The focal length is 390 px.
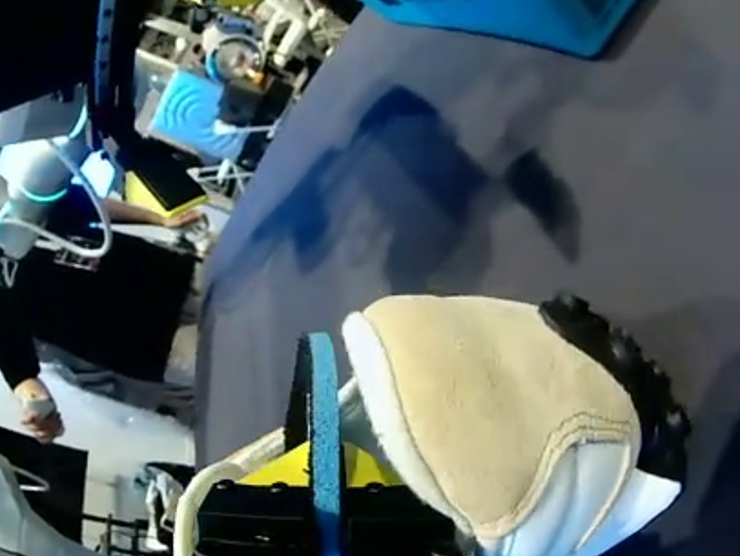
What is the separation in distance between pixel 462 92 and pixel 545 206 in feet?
0.468

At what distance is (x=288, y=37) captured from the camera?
2.464 metres

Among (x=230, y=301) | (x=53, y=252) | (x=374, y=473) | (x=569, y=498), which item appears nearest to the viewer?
(x=569, y=498)

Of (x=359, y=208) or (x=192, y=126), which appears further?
(x=192, y=126)

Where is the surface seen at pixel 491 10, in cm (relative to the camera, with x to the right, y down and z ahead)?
(9.0, -19.0, 21.4)

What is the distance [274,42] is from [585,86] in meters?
3.066

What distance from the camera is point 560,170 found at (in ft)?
0.598

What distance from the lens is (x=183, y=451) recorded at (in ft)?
8.985

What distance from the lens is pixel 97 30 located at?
0.119 meters

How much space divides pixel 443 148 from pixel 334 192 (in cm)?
15.7

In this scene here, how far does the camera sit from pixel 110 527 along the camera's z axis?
780 millimetres

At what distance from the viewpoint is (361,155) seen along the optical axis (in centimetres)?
37.5

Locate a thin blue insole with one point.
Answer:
(321,405)

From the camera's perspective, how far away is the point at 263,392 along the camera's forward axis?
36.8 centimetres

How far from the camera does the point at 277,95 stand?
2393 millimetres

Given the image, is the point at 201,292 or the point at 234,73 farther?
the point at 234,73

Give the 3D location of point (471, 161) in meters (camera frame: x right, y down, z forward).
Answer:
(0.068, -0.078, 0.242)

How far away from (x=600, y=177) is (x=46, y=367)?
3.421m
